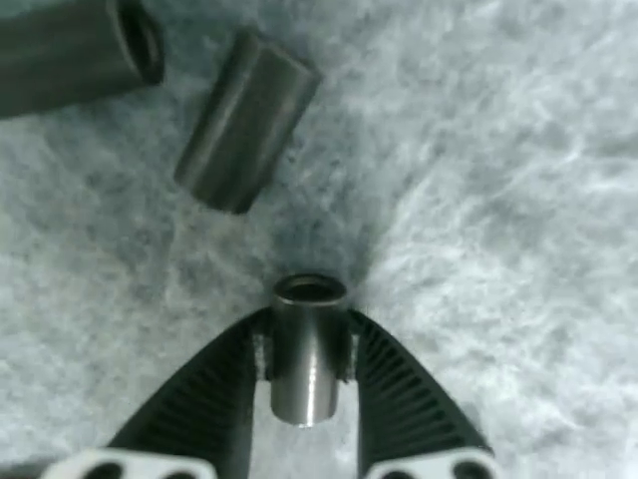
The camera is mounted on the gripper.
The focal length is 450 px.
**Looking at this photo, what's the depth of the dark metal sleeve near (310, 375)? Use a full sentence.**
The camera is separated from the dark metal sleeve near (310, 375) by 4.3 in.

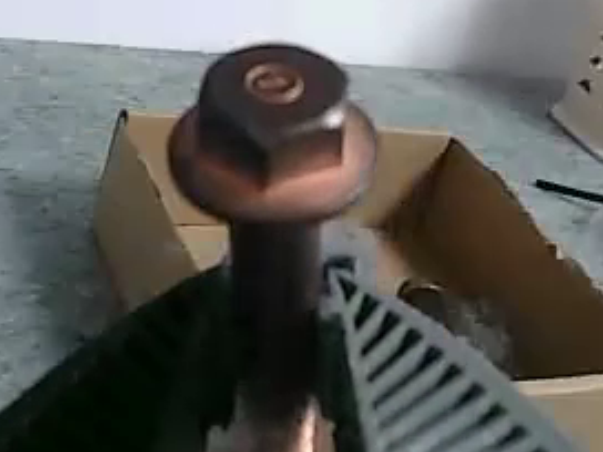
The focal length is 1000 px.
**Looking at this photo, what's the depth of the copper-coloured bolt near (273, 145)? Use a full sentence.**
The camera is separated from the copper-coloured bolt near (273, 145) by 3.6 in.

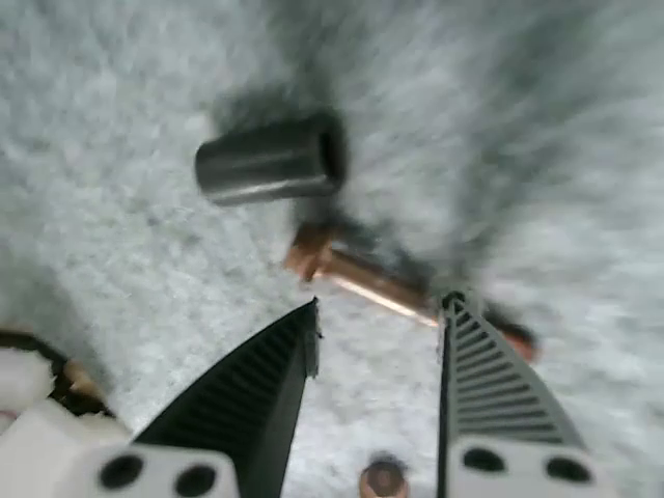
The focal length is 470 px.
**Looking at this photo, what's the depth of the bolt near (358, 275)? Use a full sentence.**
The camera is separated from the bolt near (358, 275) by 5.8 in.

